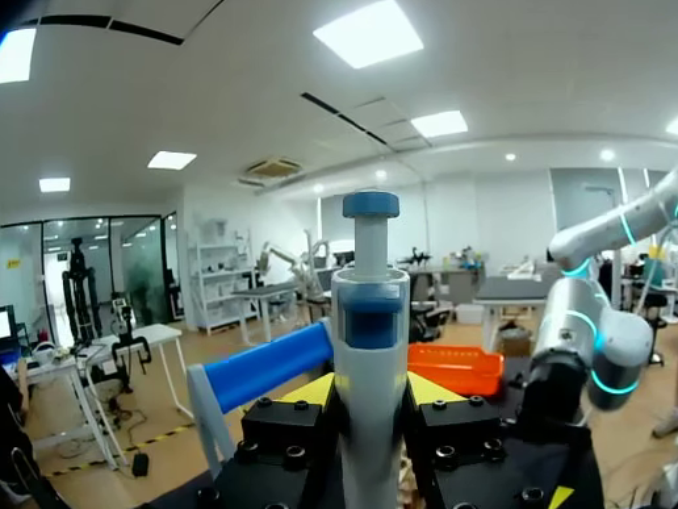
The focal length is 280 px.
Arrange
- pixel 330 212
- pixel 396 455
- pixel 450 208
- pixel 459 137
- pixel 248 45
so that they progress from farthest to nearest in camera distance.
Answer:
pixel 330 212
pixel 450 208
pixel 459 137
pixel 248 45
pixel 396 455

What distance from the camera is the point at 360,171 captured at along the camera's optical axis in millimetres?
4723

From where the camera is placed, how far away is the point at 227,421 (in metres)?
1.700

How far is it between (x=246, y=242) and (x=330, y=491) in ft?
17.231

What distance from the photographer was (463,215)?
4.981 metres

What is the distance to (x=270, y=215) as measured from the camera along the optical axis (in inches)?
233.13

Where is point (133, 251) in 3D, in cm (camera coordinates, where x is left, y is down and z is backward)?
(435.8, -13.2, -472.2)

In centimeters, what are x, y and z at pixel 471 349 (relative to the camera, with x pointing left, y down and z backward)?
(-38.7, 27.9, -72.6)

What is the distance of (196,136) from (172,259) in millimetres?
3546

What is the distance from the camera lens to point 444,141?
3608 millimetres

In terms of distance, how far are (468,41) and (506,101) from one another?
1.159 meters

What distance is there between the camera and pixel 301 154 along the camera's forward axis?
396.6cm

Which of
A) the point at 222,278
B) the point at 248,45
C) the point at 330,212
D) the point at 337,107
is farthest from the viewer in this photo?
the point at 330,212

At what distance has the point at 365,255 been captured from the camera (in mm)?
81

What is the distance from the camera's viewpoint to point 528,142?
9.861 feet

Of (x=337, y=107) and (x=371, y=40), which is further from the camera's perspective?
(x=337, y=107)

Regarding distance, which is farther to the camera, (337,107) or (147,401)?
(337,107)

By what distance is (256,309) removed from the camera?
5159mm

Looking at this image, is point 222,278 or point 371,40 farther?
point 222,278

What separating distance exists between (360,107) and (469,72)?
1167 mm

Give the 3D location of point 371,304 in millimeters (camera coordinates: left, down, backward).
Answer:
(-9, 13, -73)

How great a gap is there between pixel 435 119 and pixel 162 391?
13.377 ft

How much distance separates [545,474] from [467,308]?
3.699 m
